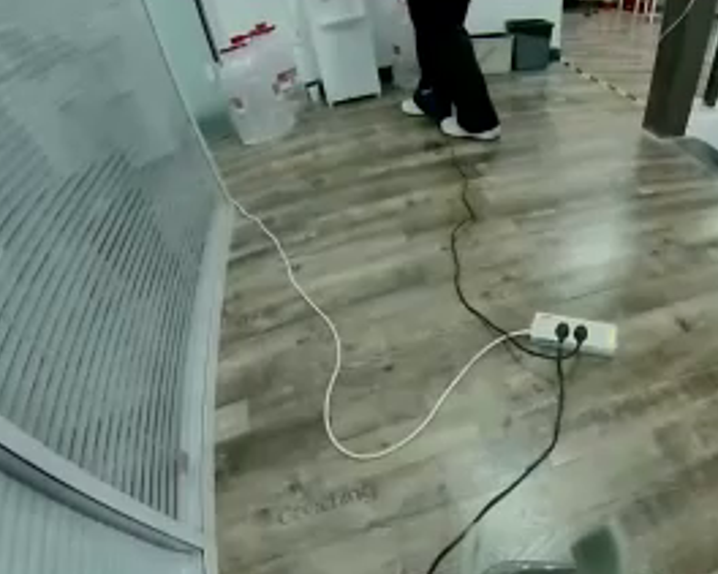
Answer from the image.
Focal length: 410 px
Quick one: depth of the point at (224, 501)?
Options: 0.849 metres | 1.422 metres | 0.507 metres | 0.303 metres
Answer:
0.849 metres
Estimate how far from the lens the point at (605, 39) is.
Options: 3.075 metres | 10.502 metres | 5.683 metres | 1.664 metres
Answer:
3.075 metres
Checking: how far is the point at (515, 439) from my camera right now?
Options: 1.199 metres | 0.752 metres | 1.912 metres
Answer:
0.752 metres
